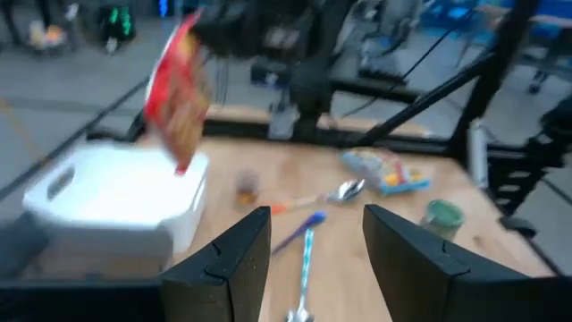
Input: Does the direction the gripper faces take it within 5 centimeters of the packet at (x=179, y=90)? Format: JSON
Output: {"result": false}
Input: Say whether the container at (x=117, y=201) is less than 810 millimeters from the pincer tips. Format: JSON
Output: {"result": true}
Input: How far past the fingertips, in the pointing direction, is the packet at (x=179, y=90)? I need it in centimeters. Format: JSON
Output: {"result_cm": 18.0}
